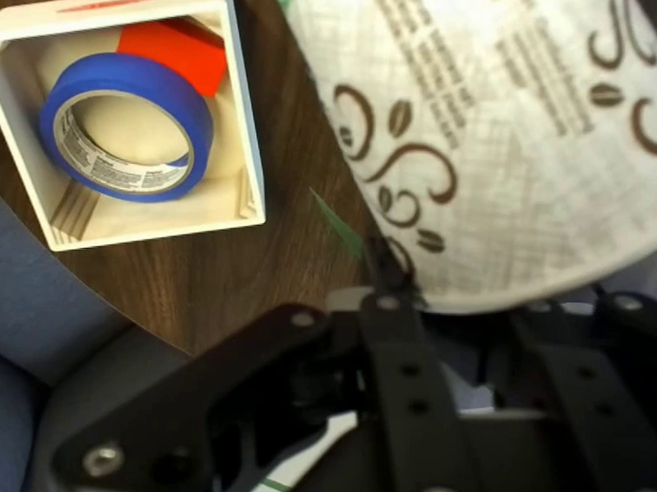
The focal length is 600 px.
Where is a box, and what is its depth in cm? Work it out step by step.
Location: (15, 75)
Opposite edges: (4, 133), (249, 99)
Span in pixels = sqrt((249 - 4)^2 + (133 - 99)^2) = 247 px
Real span: about 13.3 cm
Distance from the camera = focal length * real span / span in pixels = 600 * 13.3 / 247 = 32.3 cm
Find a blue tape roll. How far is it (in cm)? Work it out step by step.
Location: (109, 73)
Opposite edges: (45, 103), (209, 150)
Span in pixels = sqrt((209 - 45)^2 + (150 - 103)^2) = 171 px
Real span: about 9.3 cm
Distance from the camera = focal length * real span / span in pixels = 600 * 9.3 / 171 = 32.6 cm
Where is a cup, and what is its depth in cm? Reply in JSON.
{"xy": [541, 158], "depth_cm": 11.8}
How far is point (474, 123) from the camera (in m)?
0.12
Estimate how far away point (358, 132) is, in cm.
13.6
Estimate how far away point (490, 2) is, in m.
0.12
